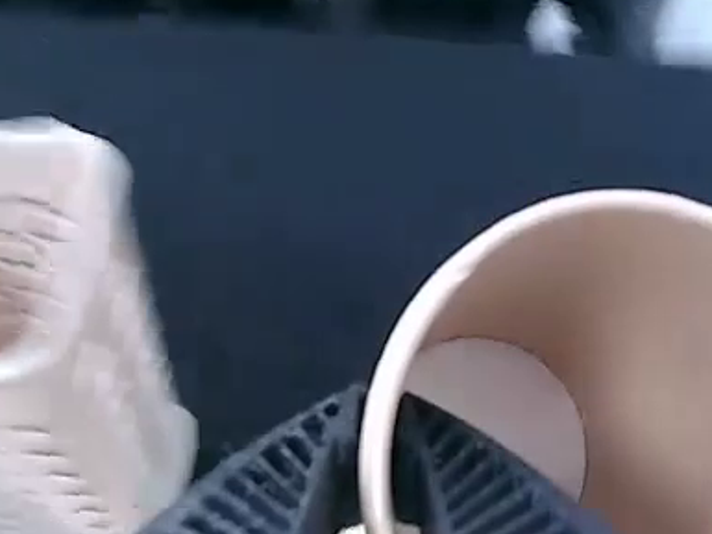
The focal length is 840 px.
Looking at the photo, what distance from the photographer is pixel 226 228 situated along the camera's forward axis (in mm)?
390

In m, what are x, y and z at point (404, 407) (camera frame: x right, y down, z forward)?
(0.007, 0.021, 0.126)

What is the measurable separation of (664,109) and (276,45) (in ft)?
0.680

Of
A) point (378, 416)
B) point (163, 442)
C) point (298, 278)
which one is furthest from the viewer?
point (298, 278)

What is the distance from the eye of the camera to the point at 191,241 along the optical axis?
0.386 m

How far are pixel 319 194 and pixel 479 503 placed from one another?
305 mm

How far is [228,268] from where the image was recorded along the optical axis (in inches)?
14.90

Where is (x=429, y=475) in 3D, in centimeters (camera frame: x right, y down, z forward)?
(1.0, 2.7, 10.9)

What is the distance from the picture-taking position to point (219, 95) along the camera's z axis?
0.432 meters

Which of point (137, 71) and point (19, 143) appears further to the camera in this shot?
point (137, 71)

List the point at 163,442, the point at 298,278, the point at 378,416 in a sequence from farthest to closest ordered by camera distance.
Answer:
the point at 298,278
the point at 163,442
the point at 378,416

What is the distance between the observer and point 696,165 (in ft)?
1.337

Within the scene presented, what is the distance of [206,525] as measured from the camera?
9.9 cm

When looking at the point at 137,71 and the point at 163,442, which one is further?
the point at 137,71

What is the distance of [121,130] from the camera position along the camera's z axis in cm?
42.0

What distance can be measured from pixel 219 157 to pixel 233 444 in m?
0.145

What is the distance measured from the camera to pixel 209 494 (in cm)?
10.4

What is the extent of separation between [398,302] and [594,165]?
0.126m

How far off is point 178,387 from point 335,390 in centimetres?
6.4

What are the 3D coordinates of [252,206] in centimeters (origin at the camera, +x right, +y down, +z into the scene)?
(-4.8, -2.8, 39.6)

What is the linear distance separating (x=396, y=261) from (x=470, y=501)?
27.8cm

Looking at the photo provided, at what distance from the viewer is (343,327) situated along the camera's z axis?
1.189 ft
